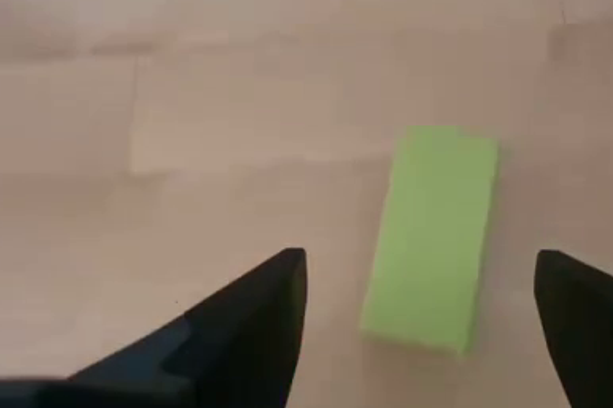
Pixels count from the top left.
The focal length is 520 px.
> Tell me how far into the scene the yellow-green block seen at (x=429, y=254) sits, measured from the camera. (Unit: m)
The camera is 0.139 metres from the yellow-green block seen at (x=429, y=254).
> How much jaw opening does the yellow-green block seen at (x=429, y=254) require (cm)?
I'd estimate 2.8 centimetres.
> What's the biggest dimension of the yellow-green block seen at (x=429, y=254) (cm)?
It measures roughly 6.0 centimetres.
